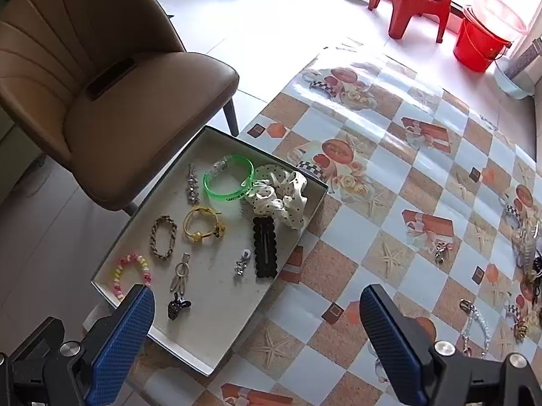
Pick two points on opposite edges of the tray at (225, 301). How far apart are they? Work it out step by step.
Actual size ≈ 21.3 cm
Edge pixels: (143, 200), (270, 285)
Size in the image = √((270 - 143)² + (285 - 200)²) = 153 px
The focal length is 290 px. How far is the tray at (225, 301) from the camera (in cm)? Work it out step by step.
Depth = focal length · actual size / size in the image = 290 · 21.3 / 153 = 40.4 cm
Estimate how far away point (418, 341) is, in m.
0.078
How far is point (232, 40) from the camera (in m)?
1.388
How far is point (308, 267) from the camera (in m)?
0.382
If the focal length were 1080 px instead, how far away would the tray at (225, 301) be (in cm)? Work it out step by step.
Depth = focal length · actual size / size in the image = 1080 · 21.3 / 153 = 150.4 cm
